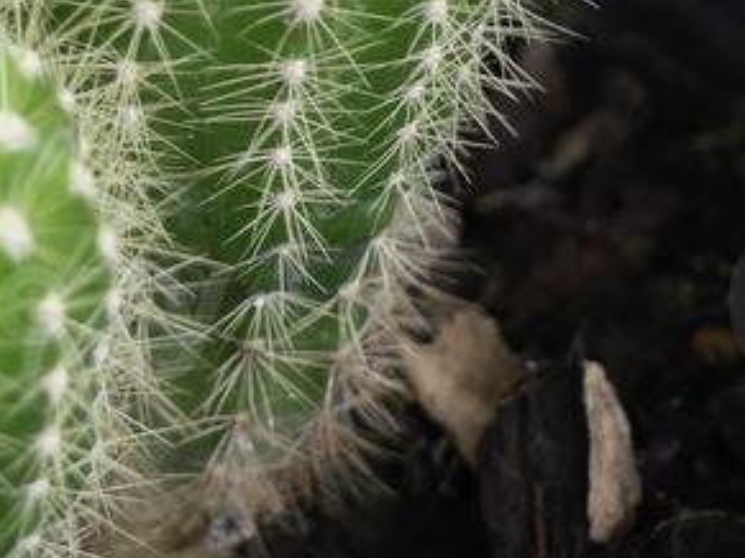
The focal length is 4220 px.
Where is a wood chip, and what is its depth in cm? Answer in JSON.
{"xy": [608, 459], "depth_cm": 35.2}
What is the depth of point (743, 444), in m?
0.356
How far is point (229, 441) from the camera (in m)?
0.341
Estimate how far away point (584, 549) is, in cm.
34.8
